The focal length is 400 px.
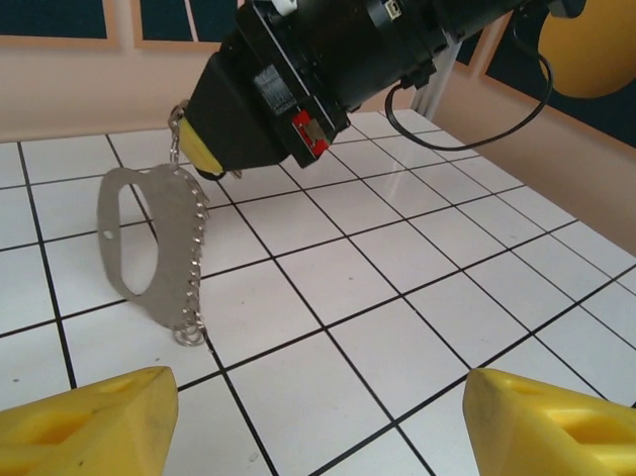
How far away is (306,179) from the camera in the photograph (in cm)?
55.8

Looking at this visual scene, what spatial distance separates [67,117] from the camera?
534mm

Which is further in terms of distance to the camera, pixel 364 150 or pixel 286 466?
pixel 364 150

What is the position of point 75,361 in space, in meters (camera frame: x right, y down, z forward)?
(-0.184, 0.093, 0.297)

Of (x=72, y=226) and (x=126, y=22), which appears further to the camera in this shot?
(x=126, y=22)

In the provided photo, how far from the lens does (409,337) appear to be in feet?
1.25

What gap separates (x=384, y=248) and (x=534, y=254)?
0.707 ft

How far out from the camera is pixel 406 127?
2.535ft

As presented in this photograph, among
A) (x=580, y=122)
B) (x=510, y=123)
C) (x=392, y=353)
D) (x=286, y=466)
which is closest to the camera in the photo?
(x=286, y=466)

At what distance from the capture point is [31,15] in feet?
1.49

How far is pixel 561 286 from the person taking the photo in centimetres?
48.8

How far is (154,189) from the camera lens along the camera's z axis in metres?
0.27

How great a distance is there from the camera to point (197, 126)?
206mm

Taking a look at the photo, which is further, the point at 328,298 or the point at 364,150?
the point at 364,150

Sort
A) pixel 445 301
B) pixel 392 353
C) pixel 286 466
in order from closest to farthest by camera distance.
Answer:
pixel 286 466 < pixel 392 353 < pixel 445 301

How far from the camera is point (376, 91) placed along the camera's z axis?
0.19m

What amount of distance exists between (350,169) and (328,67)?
16.87 inches

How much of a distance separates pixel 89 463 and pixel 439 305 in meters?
0.40

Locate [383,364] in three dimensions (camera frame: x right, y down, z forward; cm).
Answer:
(5.8, 11.1, 35.1)

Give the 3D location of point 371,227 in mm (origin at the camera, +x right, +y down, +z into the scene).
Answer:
(67, -13, 500)

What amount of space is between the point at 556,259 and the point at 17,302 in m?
0.60

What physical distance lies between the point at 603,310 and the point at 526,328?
0.12 meters

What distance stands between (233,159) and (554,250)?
50.2 centimetres
